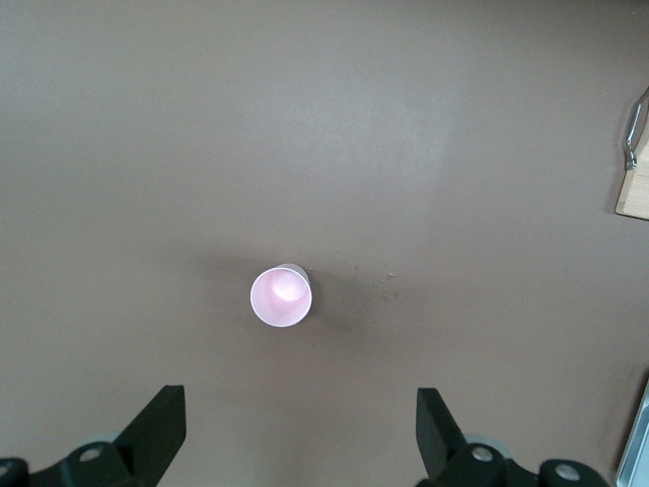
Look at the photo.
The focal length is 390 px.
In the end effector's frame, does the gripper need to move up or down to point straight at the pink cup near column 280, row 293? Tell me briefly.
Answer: It's down.
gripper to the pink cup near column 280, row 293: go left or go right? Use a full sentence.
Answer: The pink cup near column 280, row 293 lies to the gripper's left.
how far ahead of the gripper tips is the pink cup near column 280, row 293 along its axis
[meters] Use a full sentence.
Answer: Counting only the direction the gripper points, the pink cup near column 280, row 293 is ahead of the jaw tips by 0.403 meters.
